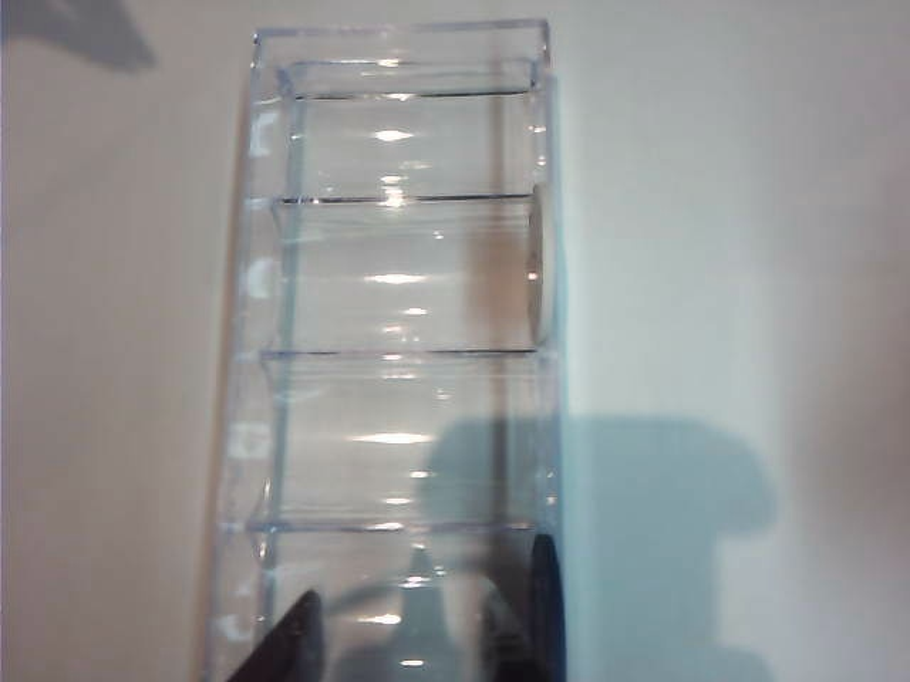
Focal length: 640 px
Is the blue chip at (543,613) positioned less than 10 centimetres from the arm's fingertips? Yes or no? yes
